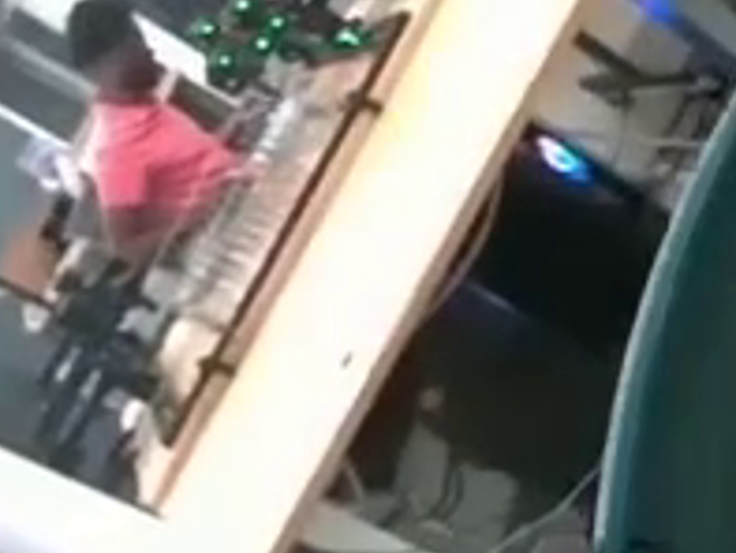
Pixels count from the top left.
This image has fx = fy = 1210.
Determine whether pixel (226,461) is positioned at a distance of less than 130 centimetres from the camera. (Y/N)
N.
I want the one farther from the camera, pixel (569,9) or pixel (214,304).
Pixel (214,304).
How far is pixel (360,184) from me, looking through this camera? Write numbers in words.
Two hundred twenty-five centimetres.
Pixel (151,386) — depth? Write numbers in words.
Two hundred seventy-nine centimetres.
